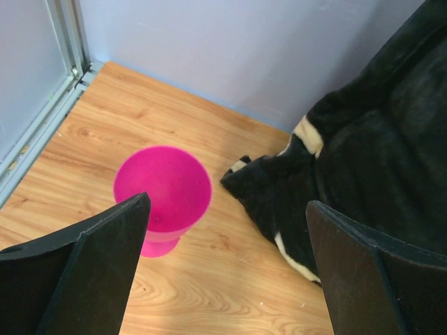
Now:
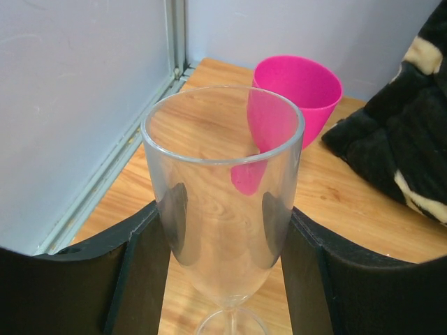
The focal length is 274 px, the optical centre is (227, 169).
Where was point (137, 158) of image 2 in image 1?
[10, 207]
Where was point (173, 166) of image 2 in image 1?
moved
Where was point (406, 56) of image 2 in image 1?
[295, 131]
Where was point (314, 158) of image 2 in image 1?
[212, 200]
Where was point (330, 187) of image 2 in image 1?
[222, 234]
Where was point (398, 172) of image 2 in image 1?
[278, 234]
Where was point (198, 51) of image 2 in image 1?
[99, 51]
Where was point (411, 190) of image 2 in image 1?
[286, 253]
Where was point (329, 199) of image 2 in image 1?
[218, 248]
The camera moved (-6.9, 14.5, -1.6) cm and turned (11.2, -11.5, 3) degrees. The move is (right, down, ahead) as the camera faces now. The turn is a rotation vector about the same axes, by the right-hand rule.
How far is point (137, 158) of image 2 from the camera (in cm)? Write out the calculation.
Same point in image 1: (10, 207)
Lens distortion: small
Without the rotation = (10, 207) rotated by (-11.2, 11.5, -3) degrees = (84, 265)
Parallax in y = 265 - 158 = 107 px
Pixels from centre = 265 - 169 = 96 px
Depth = (focal length × move down - pixels from centre × move ahead) / parallax = (274 × 14.5 - 96 × (-1.6)) / 107 = (3973 - (-153.6)) / 107 = 4126.6 / 107 = 38.6 cm
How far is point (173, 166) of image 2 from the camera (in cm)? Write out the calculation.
Same point in image 1: it moved, so can't triangulate
Depth ≈ 8.0 cm
